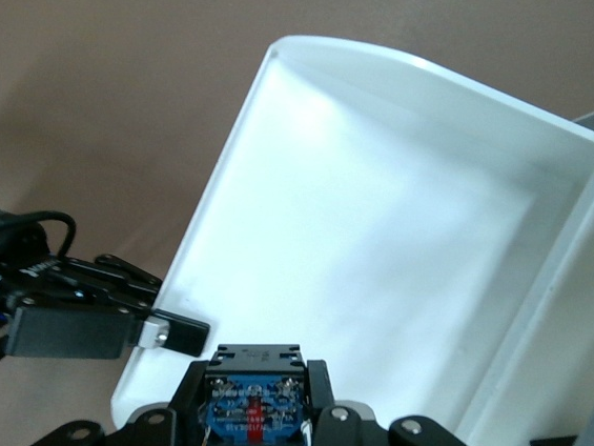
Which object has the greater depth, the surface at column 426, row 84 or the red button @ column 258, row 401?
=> the surface at column 426, row 84
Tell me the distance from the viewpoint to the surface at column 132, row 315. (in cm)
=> approximately 25.9 centimeters
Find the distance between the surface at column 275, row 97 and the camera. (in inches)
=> approximately 11.1 inches
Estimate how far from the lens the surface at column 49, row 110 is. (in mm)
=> approximately 404 millimeters
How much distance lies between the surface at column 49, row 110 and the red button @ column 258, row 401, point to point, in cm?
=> approximately 40.1 centimeters
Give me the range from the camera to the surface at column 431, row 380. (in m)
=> approximately 0.287 meters
